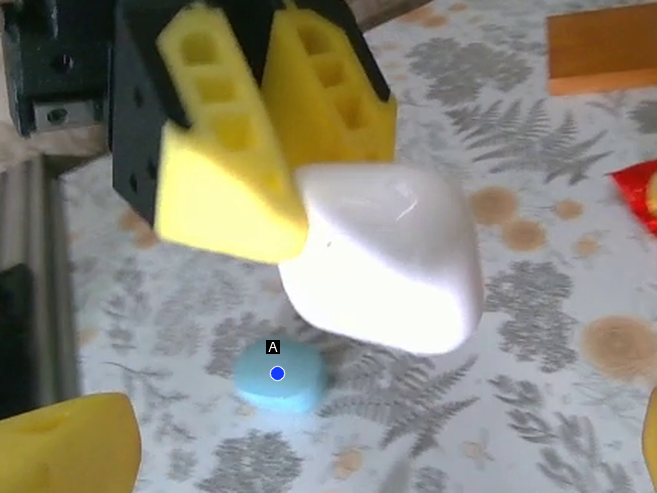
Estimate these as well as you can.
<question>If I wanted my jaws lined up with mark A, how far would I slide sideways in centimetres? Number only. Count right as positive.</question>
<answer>-6.4</answer>
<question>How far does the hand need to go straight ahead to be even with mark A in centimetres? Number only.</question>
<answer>20.7</answer>
